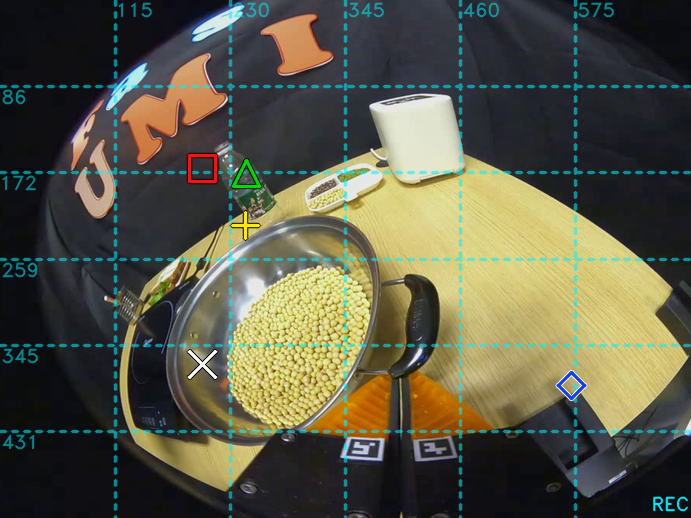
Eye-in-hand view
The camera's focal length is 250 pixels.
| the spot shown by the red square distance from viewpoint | 599 mm |
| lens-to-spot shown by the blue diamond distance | 91 mm |
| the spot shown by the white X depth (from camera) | 237 mm |
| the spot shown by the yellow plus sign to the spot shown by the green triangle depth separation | 213 mm |
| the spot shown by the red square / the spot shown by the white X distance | 623 mm |
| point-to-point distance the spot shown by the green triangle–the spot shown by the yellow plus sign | 237 mm |
